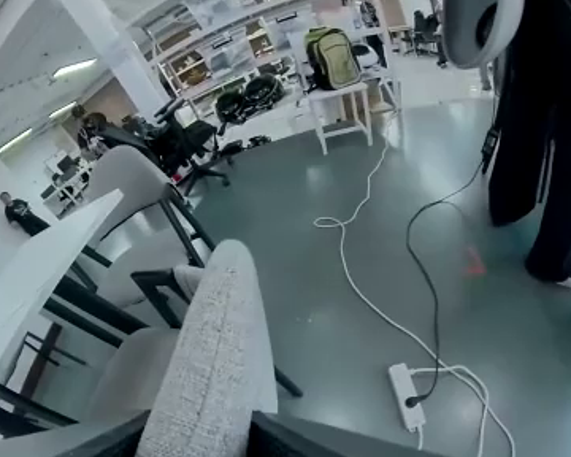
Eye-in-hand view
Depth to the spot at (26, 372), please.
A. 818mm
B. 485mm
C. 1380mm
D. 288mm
A.
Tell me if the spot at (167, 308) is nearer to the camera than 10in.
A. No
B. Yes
A.
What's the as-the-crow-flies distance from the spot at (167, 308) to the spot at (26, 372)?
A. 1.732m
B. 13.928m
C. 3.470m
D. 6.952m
A.
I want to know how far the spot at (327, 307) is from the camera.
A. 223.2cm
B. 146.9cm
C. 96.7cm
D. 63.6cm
C.
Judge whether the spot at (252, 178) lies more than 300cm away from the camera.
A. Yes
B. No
B.
